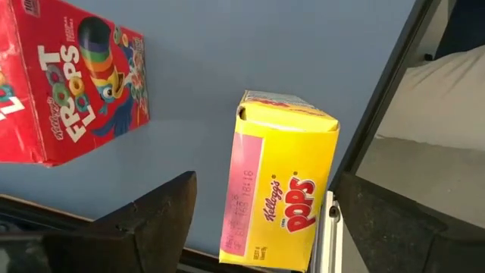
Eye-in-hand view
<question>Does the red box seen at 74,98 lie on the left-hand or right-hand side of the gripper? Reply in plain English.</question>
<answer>Left, judging by the image.</answer>
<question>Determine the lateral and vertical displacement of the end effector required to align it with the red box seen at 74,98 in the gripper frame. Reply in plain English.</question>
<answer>It's 9 cm left and 3 cm up in the gripper's frame.</answer>
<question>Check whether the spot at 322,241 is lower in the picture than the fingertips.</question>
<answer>Yes.</answer>
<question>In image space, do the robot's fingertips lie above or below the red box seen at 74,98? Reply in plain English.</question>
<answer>The robot's fingertips appear below the red box seen at 74,98 in the shot.</answer>
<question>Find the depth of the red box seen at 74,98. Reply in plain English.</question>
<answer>12 cm from the camera.</answer>
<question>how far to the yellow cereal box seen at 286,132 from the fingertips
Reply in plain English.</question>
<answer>My estimate: 3 cm.</answer>
